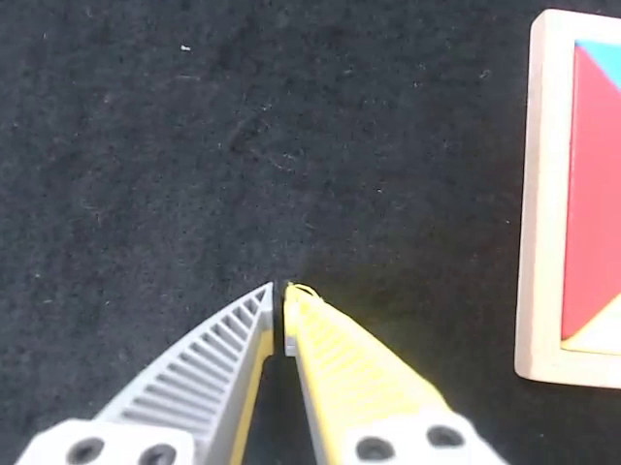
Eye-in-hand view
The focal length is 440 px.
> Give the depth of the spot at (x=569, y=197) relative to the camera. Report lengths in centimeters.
13.3 centimeters
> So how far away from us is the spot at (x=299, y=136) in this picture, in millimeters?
140 millimeters
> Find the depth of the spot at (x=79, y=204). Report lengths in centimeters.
13.4 centimeters
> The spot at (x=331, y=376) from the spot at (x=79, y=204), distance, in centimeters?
9.5 centimeters
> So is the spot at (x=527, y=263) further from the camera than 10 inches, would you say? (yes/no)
no
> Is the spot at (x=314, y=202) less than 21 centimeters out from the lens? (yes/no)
yes
